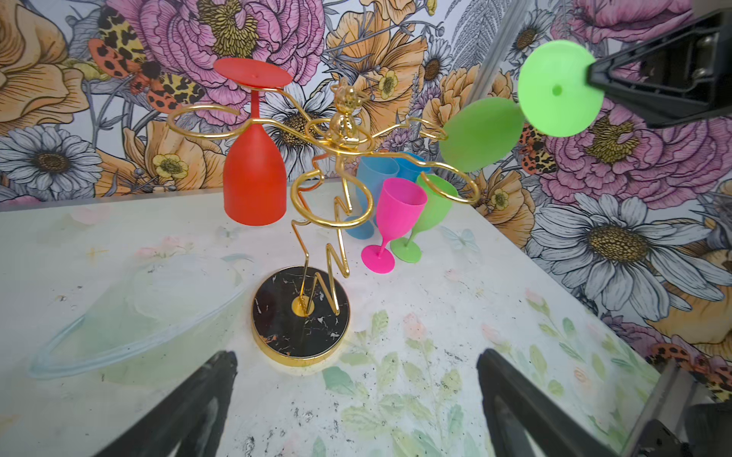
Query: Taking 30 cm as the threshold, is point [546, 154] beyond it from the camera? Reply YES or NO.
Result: YES.
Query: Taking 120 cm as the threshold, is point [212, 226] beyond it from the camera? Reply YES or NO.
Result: NO.
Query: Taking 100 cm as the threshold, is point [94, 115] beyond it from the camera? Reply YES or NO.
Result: NO.
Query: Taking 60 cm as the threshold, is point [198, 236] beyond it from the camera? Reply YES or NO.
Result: NO.
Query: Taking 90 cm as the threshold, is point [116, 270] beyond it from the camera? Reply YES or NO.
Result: NO.
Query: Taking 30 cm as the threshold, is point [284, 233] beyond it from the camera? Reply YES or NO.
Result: YES.
